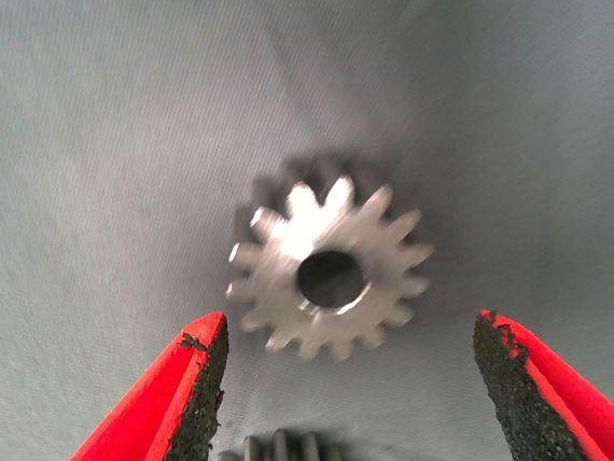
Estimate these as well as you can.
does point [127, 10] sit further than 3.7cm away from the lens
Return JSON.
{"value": true}
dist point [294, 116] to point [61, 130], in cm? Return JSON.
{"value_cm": 5.1}
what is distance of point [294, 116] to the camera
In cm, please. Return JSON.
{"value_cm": 9.2}
